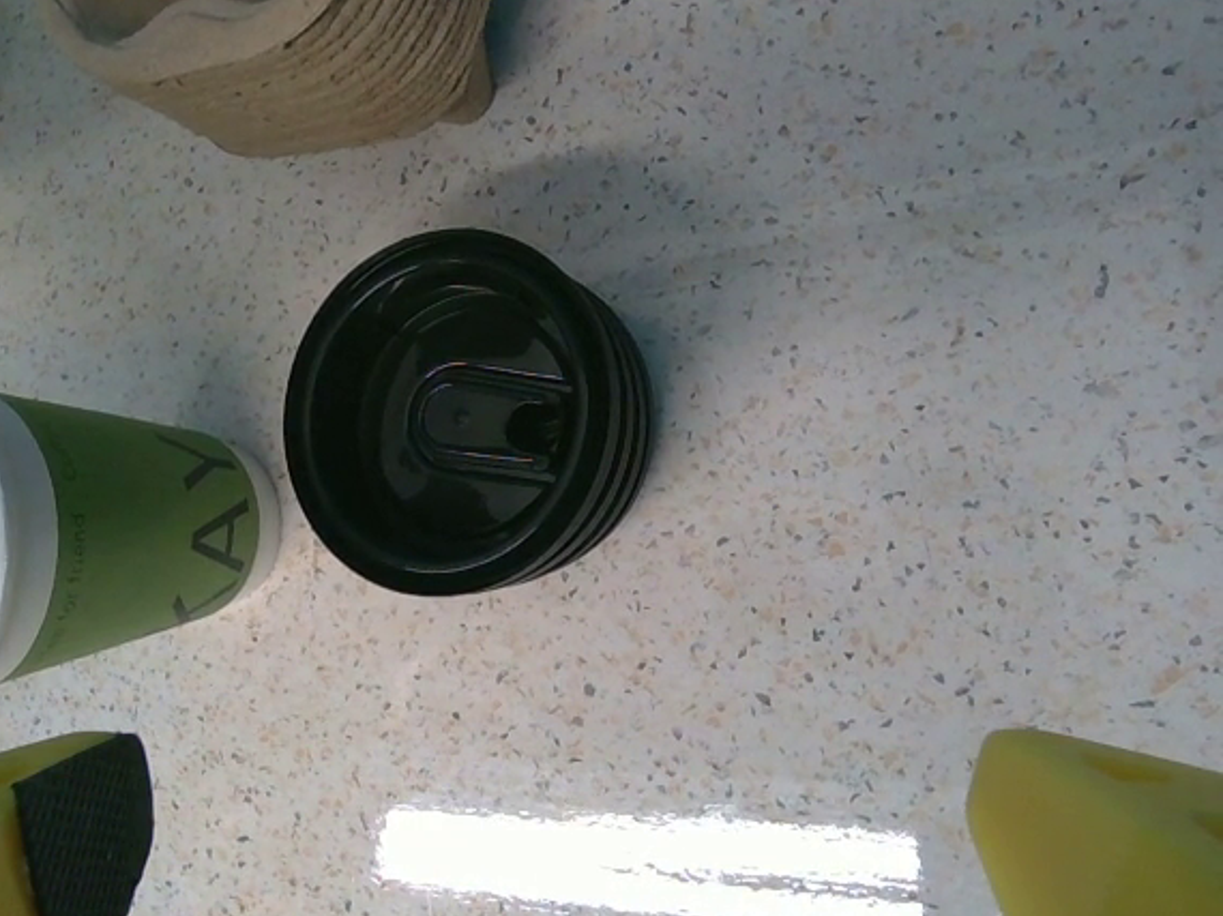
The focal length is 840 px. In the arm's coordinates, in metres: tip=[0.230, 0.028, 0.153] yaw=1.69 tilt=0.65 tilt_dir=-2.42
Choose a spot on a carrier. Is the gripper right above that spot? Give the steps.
Carrier: at (280, 35)
Spot straight below the gripper: (765, 616)
Gap right in the image ≈ -0.083 m
Gap up in the image ≈ 0.132 m
Image right, in the arm's axes = (cos(yaw), sin(yaw)) = (cos(1.69), sin(1.69)) = (-0.119, 0.993)
Image up, in the arm's axes = (-sin(yaw), cos(yaw)) = (-0.993, -0.119)
Move = gap right · image right + gap up · image up = -0.083 · (-0.119, 0.993) + 0.132 · (-0.993, -0.119) = (-0.121, -0.098) m
Target = tip + move = (0.230, 0.028) + (-0.121, -0.098) = (0.109, -0.070) m
Length of the move = √((-0.121)² + (-0.098)²) = 0.156 m
Lined up (within 0.02 m)? 0.156 ≥ 0.02, so no
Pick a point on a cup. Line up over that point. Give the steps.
Cup: at (86, 563)
Spot straight below the gripper: (765, 616)
Gap right in the image ≈ -0.156 m
Gap up in the image ≈ 0.018 m
Image right, in the arm's axes = (cos(yaw), sin(yaw)) = (cos(1.69), sin(1.69)) = (-0.119, 0.993)
Image up, in the arm's axes = (-sin(yaw), cos(yaw)) = (-0.993, -0.119)
Move = gap right · image right + gap up · image up = -0.156 · (-0.119, 0.993) + 0.018 · (-0.993, -0.119) = (0.001, -0.157) m
Target = tip + move = (0.230, 0.028) + (0.001, -0.157) = (0.231, -0.129) m
Length of the move = √(0.001² + (-0.157)²) = 0.157 m
Already lined up (within 0.02 m)? 0.157 ≥ 0.02, so no
